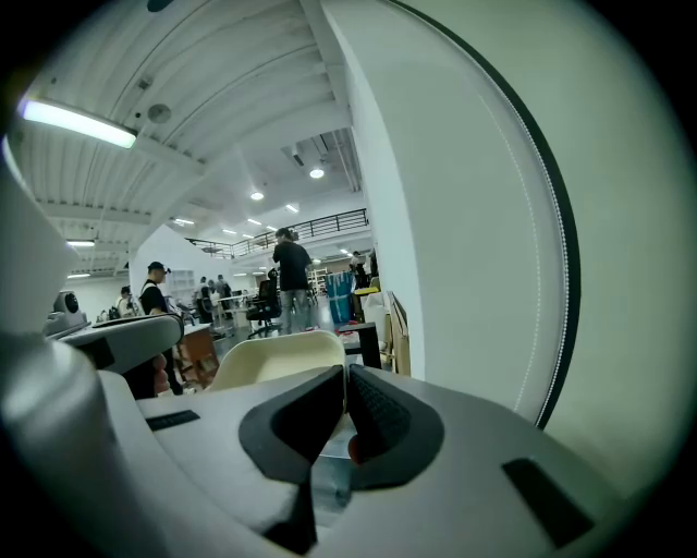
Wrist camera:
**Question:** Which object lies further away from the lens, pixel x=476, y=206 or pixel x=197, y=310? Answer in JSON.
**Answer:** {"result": "pixel x=197, y=310"}

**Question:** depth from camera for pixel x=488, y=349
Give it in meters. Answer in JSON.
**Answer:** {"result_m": 0.151}

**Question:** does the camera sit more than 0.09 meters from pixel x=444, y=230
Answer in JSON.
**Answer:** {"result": true}

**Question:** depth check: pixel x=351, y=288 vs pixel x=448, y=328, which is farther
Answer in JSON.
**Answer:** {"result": "pixel x=351, y=288"}

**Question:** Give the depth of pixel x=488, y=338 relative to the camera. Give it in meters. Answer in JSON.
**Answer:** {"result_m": 0.150}

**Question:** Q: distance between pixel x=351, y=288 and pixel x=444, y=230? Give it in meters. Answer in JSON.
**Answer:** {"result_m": 2.855}

